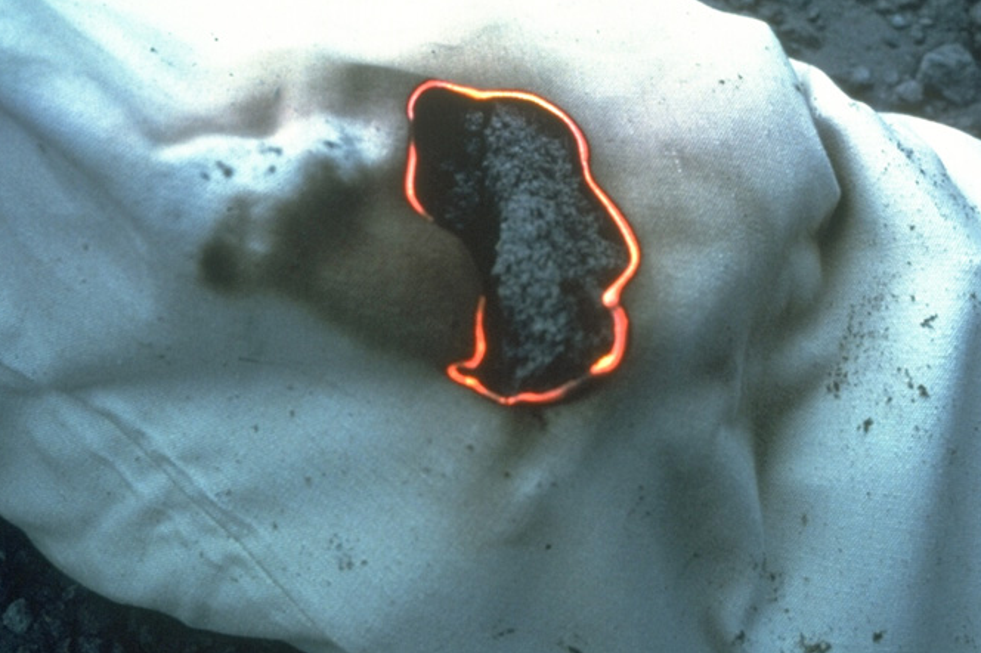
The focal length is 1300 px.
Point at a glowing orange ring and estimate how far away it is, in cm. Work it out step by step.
Location: (610, 291)
Endpoints: (483, 92), (571, 390)
Size in the image = √((571 − 483)² + (390 − 92)²) = 311 px
Real size ≈ 9.2 cm
Depth = focal length × real size ÷ size in the image = 1300 × 9.2 ÷ 311 = 38.5 cm
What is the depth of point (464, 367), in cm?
38.4
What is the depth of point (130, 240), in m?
0.384
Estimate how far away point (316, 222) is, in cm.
38.3
